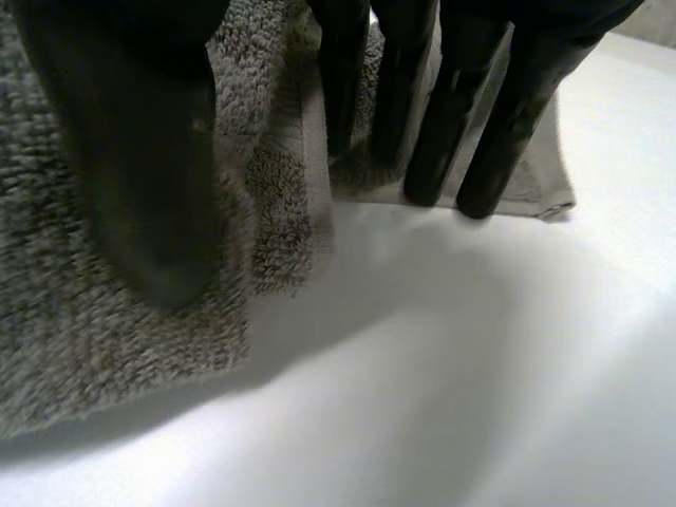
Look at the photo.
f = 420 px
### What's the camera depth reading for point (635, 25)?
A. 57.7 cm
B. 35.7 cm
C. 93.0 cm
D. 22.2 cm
A.

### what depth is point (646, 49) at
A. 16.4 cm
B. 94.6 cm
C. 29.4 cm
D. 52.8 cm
D.

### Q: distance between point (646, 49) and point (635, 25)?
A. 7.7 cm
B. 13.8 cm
A.

